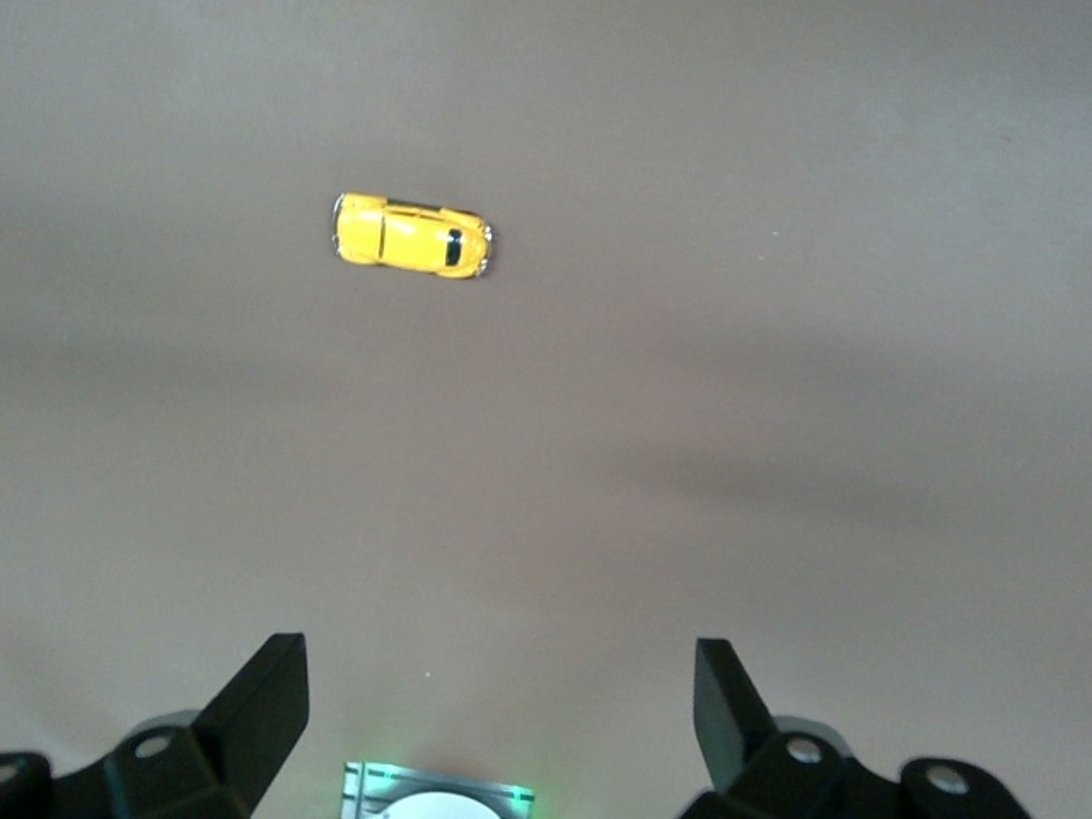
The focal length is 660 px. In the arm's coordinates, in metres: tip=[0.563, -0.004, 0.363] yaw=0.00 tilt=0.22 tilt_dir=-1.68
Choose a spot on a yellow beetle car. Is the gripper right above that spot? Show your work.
Yellow beetle car: pixel (418, 238)
Spot straight below the gripper: (542, 336)
Offset right in the picture: about -0.082 m
Offset up in the picture: about 0.076 m
Picture right, in the arm's axes = (cos(yaw), sin(yaw)) = (cos(0.00), sin(0.00)) = (1.000, 0.000)
Picture up, in the arm's axes = (-sin(yaw), cos(yaw)) = (0.000, 1.000)
Move = offset right * picture right + offset up * picture up = -0.082 * (1.000, 0.000) + 0.076 * (0.000, 1.000) = (-0.082, 0.076) m
New position = tip + move = (0.563, -0.004) + (-0.082, 0.076) = (0.481, 0.072) m
Distance to move = sqrt((-0.082)^2 + 0.076^2) = 0.112 m
Lined up (within 0.02 m)? 0.112 >= 0.02, so no
